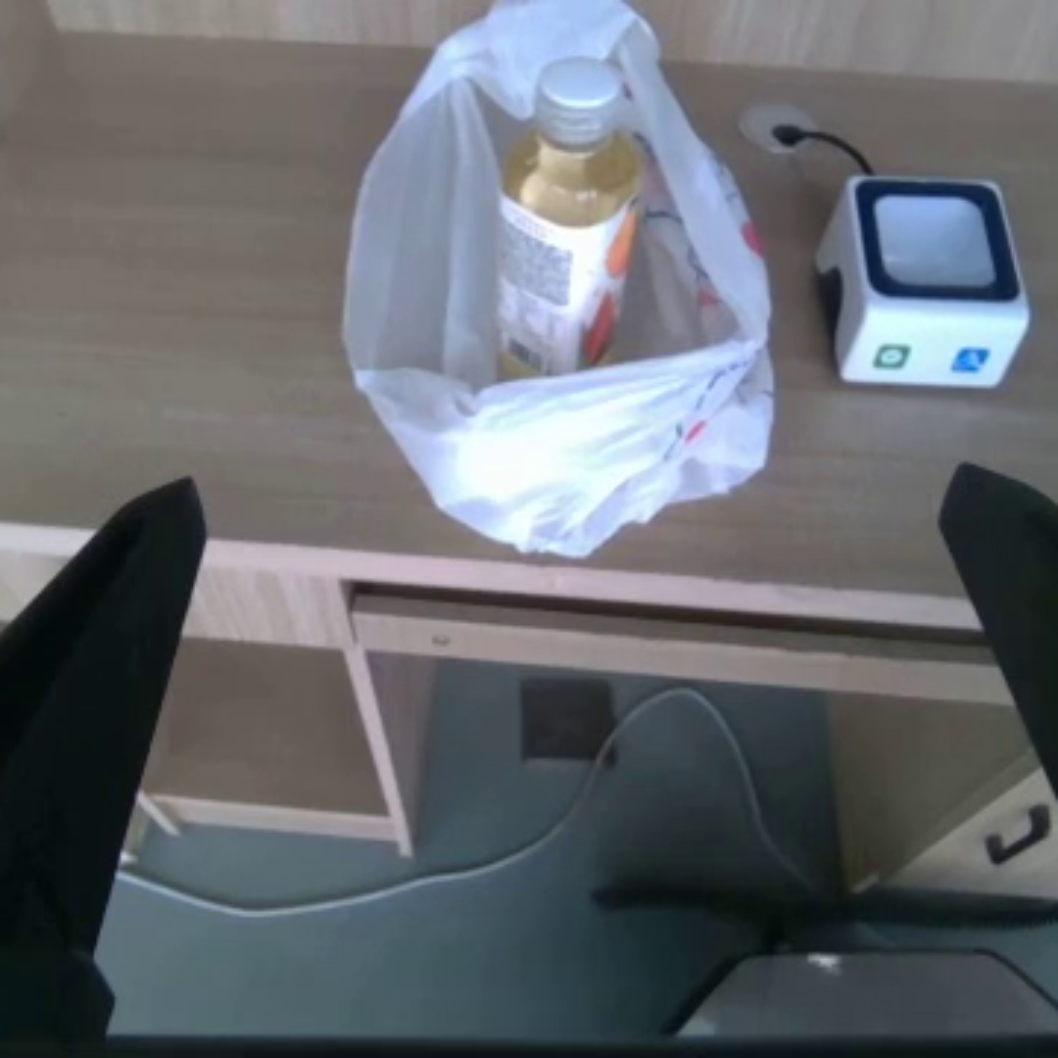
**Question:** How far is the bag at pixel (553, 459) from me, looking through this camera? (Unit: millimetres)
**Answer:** 438 millimetres.

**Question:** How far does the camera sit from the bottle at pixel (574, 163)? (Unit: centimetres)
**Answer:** 43.6 centimetres.

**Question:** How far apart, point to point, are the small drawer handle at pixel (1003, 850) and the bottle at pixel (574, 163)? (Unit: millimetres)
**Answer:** 669 millimetres.

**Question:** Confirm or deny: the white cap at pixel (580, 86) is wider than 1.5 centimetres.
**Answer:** Yes.

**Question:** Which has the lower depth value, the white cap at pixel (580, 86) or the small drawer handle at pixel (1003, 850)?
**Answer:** The white cap.

